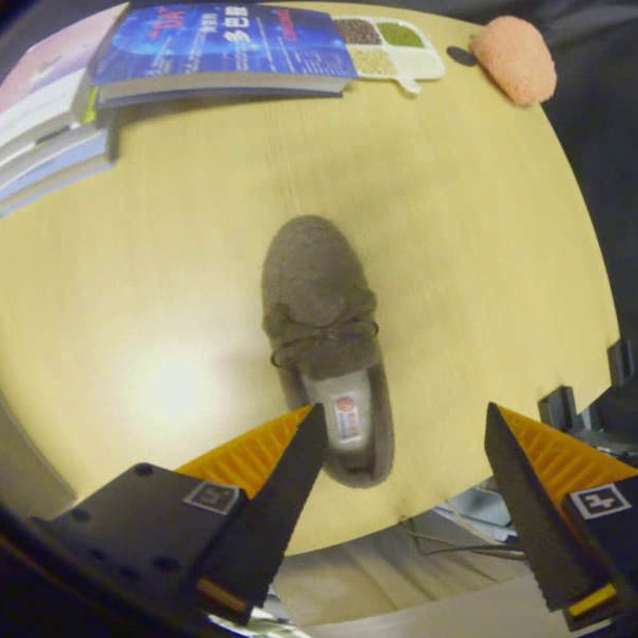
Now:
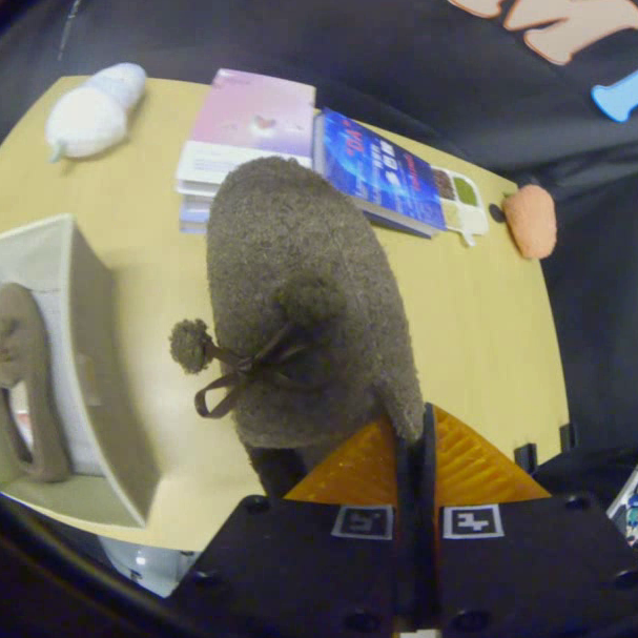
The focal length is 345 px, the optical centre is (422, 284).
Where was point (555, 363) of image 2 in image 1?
[590, 254]
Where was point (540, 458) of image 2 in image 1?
[581, 402]
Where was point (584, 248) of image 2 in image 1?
[606, 98]
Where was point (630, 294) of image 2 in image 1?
out of view
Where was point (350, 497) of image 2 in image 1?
on the gripper
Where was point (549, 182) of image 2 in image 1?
[534, 22]
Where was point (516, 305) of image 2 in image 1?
[515, 174]
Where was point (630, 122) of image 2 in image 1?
out of view
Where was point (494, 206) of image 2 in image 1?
[456, 48]
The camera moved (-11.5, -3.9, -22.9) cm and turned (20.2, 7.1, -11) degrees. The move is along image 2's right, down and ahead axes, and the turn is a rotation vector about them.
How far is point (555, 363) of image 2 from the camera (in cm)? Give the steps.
Match in image 1: (590, 254)
Lens distortion: too large to triangulate
Depth: about 72.7 cm
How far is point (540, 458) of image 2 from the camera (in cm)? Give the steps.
Match in image 1: (581, 402)
Lens distortion: too large to triangulate
Depth: about 59.0 cm
